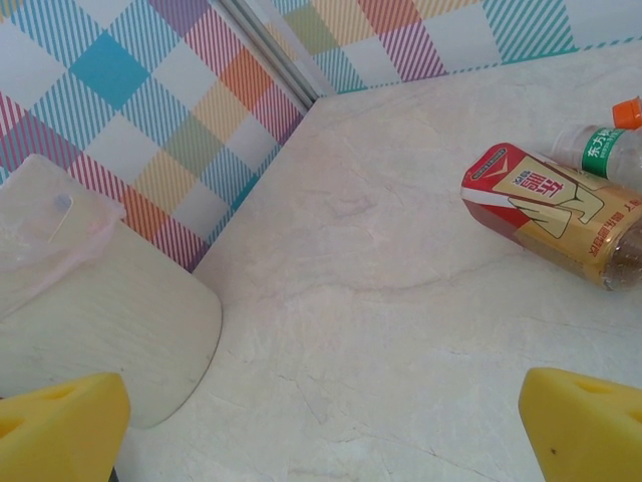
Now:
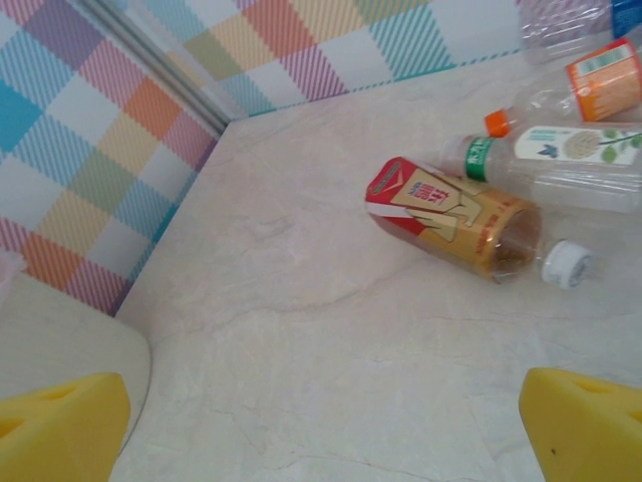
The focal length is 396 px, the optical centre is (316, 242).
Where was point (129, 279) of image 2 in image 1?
[207, 241]
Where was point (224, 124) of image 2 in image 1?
[312, 99]
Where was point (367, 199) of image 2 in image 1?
[464, 184]
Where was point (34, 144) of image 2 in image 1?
[139, 104]
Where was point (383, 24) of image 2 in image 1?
[500, 0]
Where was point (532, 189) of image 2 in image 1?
out of view
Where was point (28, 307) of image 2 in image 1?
[124, 252]
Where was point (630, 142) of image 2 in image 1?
out of view
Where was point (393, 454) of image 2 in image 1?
[463, 449]
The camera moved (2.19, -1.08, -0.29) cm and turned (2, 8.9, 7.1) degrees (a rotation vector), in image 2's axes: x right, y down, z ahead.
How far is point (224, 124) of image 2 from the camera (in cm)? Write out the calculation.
Match in image 1: (312, 99)
Lens distortion: small
Without the rotation = (312, 99) rotated by (-2, -8.9, -7.1) degrees = (233, 118)
Disparity in x = 233 - 224 = 9 px, too small to triangulate
Depth ≈ 84.6 cm
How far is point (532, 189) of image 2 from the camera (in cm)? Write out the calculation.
Match in image 1: out of view, so can't triangulate
Depth ≈ 29.9 cm
